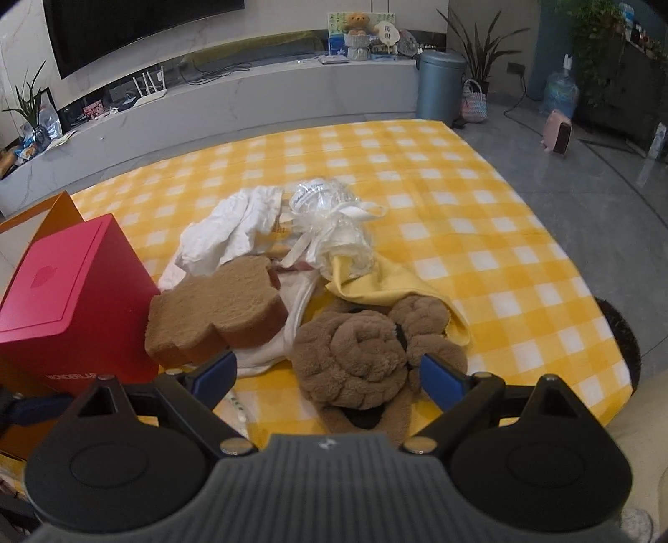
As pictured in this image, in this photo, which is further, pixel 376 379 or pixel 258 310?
pixel 258 310

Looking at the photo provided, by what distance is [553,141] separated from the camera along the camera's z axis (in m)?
1.215

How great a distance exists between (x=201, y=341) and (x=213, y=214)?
137mm

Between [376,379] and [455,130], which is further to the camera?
[455,130]

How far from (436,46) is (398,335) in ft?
6.628

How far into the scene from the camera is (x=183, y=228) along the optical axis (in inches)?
14.29

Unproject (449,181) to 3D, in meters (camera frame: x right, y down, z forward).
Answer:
(0.161, -0.134, 0.385)

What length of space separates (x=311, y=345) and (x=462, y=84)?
5.370 ft

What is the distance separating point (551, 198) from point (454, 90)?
717mm

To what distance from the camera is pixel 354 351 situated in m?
0.183

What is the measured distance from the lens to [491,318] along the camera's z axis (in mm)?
251

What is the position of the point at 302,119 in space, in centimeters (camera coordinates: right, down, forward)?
(-14.6, -87.7, 152.5)

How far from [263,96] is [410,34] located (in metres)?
0.946

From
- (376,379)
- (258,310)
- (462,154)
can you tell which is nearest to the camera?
(376,379)

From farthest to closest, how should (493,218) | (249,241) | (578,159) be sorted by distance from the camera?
(578,159) → (493,218) → (249,241)

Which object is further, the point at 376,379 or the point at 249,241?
the point at 249,241

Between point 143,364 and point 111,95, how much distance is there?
6.675 feet

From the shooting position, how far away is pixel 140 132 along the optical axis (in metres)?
1.368

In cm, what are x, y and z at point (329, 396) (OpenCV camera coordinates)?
(0.0, 6.8, 17.8)

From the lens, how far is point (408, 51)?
4.532ft

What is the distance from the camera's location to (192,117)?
4.577ft

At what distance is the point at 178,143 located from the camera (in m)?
1.484

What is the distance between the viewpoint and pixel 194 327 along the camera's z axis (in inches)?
8.23
